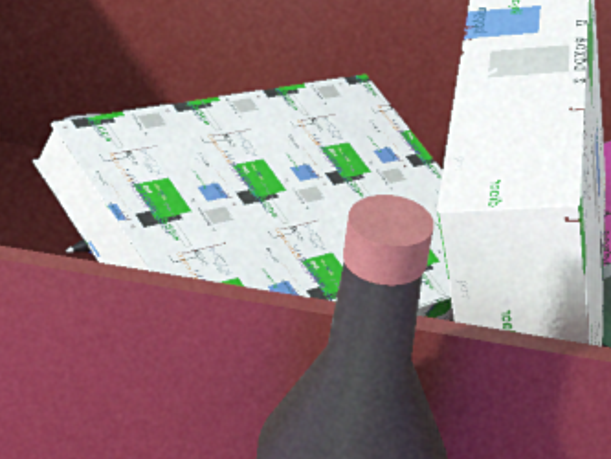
how far is the box at 527,151 from pixel 604,63 in real life
(Unit: cm) Round it.
Answer:
around 35 centimeters
camera to pixel 186,26 longer than camera to the box at 527,151? (Y/N)
Answer:
Y
Between pixel 604,63 and pixel 250,393, which is further from where the shot was taken?
Answer:
pixel 604,63
How far back from pixel 558,318 is pixel 276,134 along the optical axis (cm)? Round it.
Answer:
around 18 centimeters
